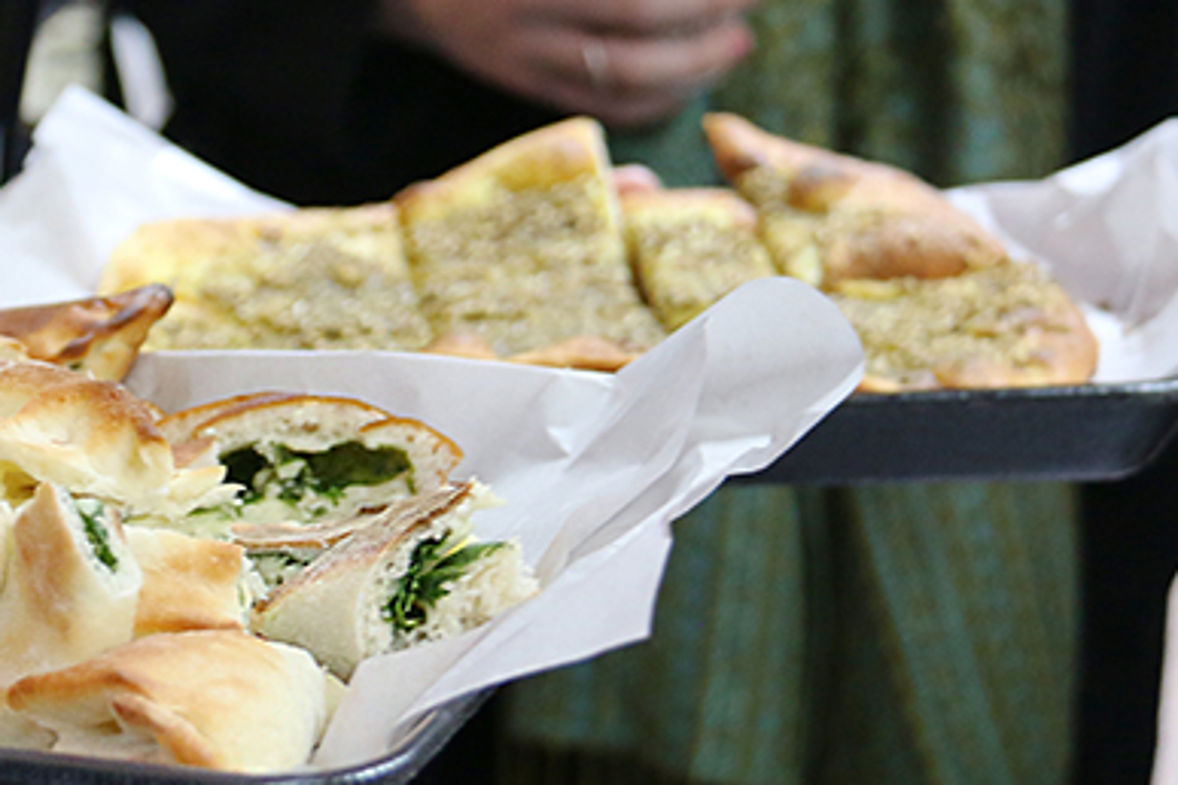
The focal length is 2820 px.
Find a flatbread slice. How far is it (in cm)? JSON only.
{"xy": [278, 281], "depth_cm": 103.9}
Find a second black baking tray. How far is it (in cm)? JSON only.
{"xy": [999, 430], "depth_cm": 91.1}
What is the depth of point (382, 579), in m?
0.760
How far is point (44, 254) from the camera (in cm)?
105.0
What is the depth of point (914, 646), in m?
1.390
